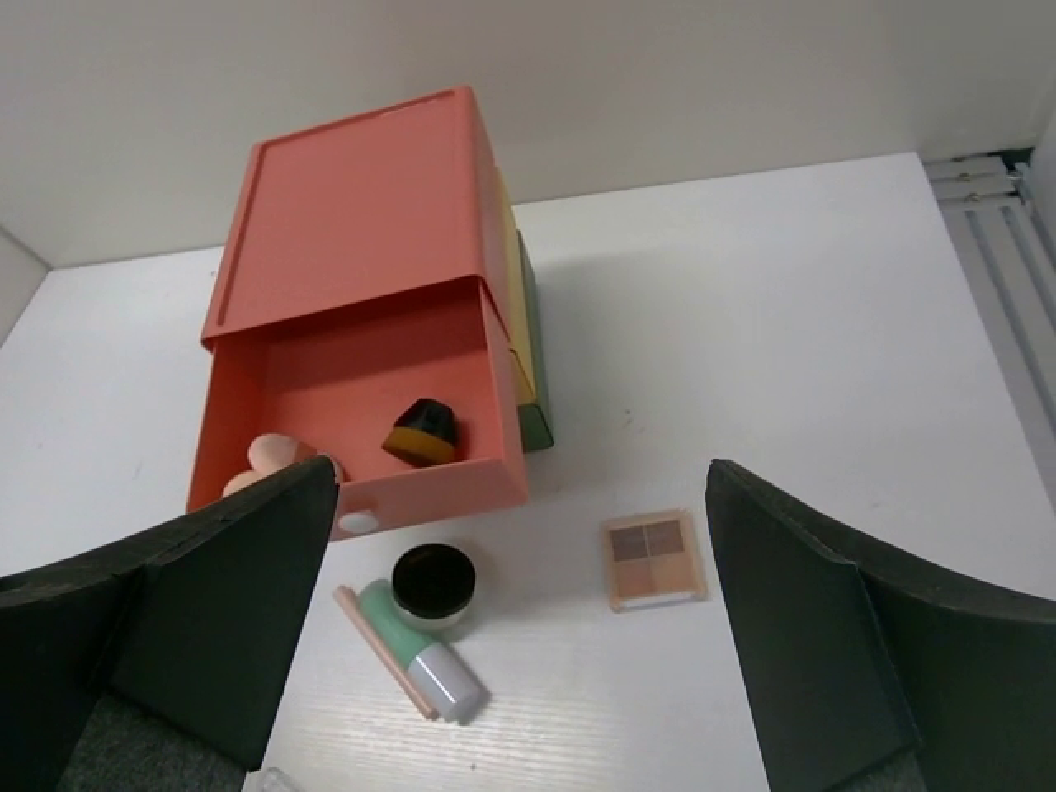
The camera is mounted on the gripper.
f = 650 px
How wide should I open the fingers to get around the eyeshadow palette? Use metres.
0.065
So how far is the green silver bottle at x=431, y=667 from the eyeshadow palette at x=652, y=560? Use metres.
0.175
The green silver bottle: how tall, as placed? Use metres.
0.029
